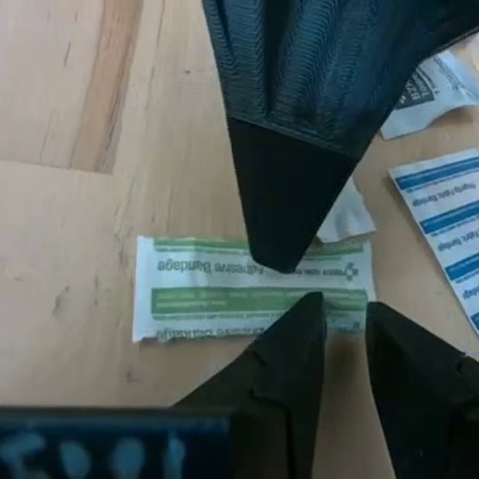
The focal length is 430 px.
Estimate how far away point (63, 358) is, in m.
0.087
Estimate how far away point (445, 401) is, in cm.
6.2
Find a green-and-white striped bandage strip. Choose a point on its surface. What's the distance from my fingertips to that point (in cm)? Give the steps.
Where the fingertips would meet: pixel (339, 318), depth ~ 11.0 cm
Green-and-white striped bandage strip: pixel (204, 285), depth ~ 10.3 cm
Ahead = object depth - fingertip depth = 10.3 - 11.0 = -0.7 cm
Right of the fingertips ~ -3.3 cm
Down from the fingertips ~ -0.9 cm
Straight-line distance = sqrt(ahead**2 + right**2 + down**2) = sqrt((-0.7)**2 + (-3.3)**2 + (-0.9)**2) = 3.5 cm
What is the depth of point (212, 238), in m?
0.109
